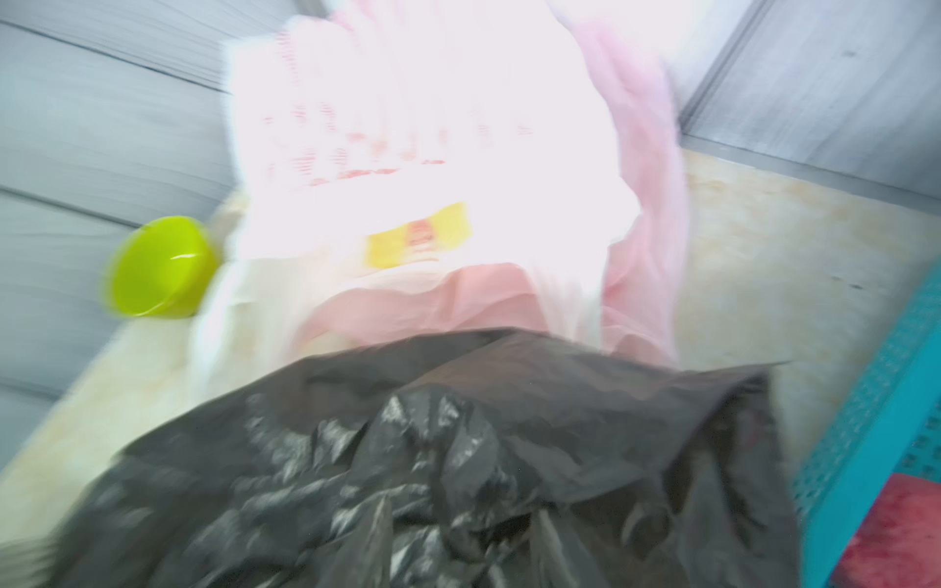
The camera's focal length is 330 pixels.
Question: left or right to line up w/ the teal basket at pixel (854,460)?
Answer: right

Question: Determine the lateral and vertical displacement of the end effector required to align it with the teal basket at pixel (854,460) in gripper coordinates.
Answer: right by 23.0cm / down by 7.2cm

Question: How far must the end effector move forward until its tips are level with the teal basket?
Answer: roughly 7.7cm

